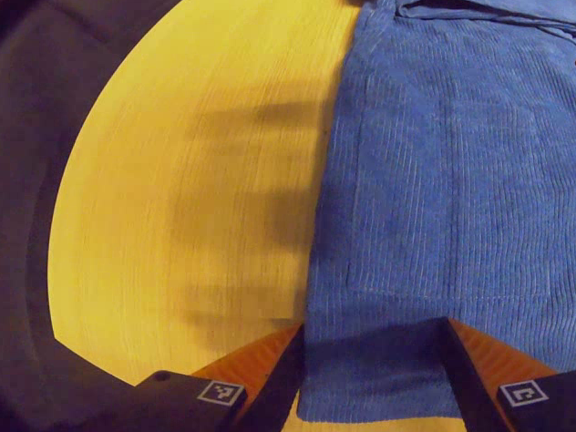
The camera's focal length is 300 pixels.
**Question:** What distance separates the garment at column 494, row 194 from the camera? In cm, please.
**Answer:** About 12.9 cm

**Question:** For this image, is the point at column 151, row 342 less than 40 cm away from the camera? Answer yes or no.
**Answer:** Yes

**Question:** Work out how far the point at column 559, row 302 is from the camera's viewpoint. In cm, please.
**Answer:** About 10.1 cm

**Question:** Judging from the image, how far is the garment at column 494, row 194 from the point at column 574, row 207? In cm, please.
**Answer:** About 5.8 cm

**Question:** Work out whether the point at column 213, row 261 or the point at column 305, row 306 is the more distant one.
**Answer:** The point at column 213, row 261

